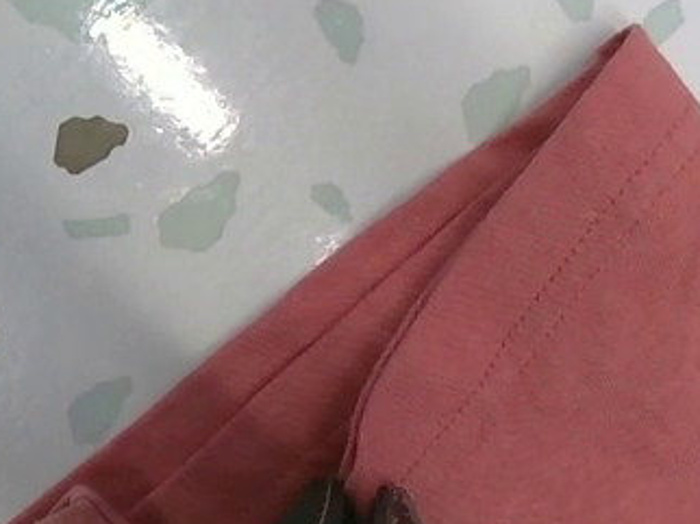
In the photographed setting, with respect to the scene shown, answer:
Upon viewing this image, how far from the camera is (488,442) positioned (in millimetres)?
153

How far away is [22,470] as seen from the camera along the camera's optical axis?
0.473 feet

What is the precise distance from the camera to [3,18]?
144 mm

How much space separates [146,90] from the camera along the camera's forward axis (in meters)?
0.148

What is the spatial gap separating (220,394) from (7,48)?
0.215ft

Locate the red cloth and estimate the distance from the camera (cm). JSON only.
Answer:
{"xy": [677, 401], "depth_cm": 16.0}

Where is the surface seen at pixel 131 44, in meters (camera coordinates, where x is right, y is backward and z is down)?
(-0.036, -0.148, -0.036)

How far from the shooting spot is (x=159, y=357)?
14.8cm

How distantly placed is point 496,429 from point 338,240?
0.045 metres

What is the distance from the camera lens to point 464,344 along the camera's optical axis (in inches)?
6.01

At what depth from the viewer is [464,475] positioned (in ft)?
0.500

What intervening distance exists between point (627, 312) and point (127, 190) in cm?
9.3

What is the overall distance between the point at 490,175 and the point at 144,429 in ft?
0.250

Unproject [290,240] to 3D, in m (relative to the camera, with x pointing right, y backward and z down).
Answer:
(-0.010, -0.153, -0.004)

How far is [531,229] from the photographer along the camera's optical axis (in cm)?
15.5
